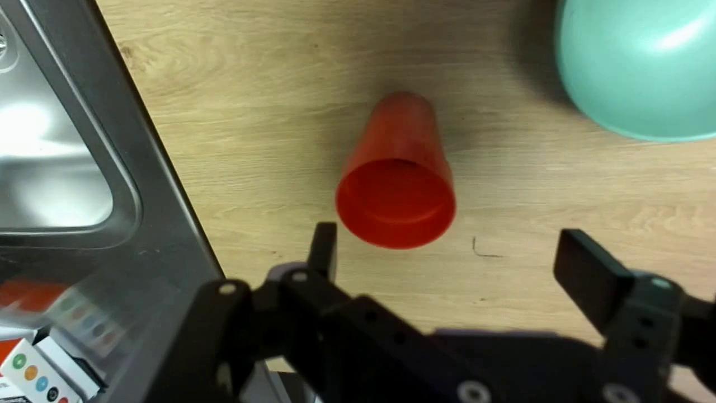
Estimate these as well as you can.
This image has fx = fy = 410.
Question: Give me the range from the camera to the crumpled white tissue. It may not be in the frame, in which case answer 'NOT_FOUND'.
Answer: NOT_FOUND

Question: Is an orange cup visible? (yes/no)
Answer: Yes.

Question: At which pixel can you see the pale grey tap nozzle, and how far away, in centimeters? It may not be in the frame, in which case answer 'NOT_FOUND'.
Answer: NOT_FOUND

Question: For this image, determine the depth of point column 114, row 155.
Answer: 40.4 cm.

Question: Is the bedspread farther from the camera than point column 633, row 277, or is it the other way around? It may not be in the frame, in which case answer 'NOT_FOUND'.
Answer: NOT_FOUND

